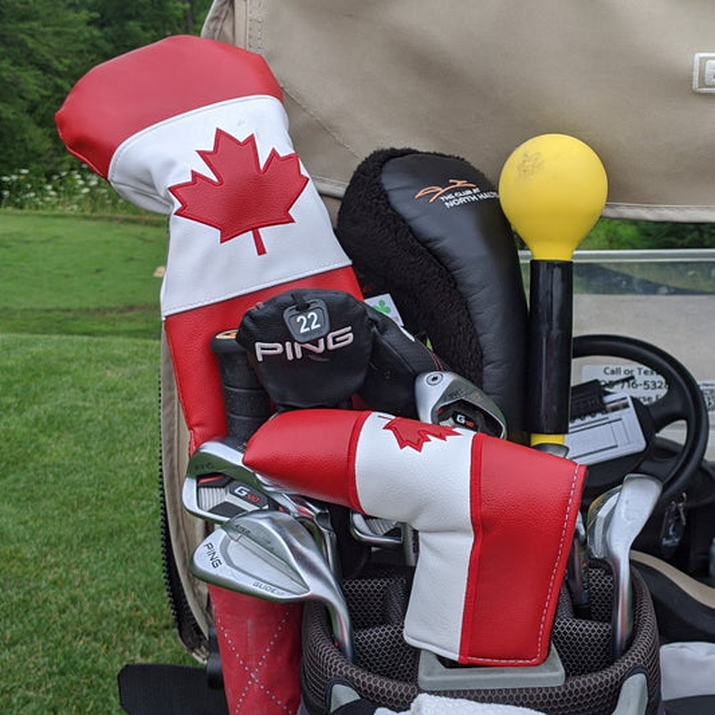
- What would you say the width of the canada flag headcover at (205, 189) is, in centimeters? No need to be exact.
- approx. 14 cm
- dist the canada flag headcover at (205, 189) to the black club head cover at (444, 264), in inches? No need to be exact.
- approx. 8 in
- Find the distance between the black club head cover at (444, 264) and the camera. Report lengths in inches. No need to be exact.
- approx. 48 in
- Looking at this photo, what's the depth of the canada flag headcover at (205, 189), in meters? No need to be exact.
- approx. 1.17 m
